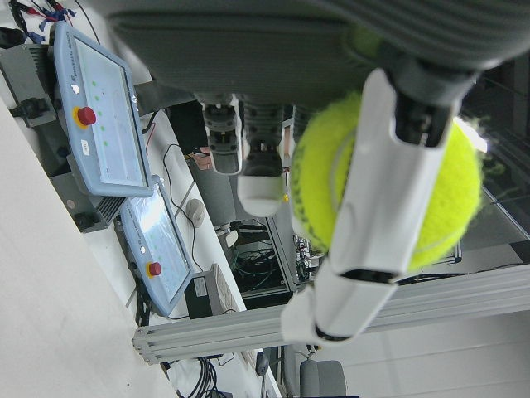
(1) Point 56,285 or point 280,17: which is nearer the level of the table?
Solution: point 56,285
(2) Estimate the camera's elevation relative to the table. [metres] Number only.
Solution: 0.384
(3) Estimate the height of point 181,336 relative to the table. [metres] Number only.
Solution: 0.093
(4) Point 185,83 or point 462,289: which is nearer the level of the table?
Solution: point 185,83
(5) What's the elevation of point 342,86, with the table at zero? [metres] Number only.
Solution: 0.392
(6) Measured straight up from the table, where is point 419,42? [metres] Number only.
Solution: 0.403
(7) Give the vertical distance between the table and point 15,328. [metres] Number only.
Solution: 0.000
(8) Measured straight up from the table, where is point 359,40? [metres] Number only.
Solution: 0.396
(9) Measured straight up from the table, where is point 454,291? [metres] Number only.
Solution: 0.527
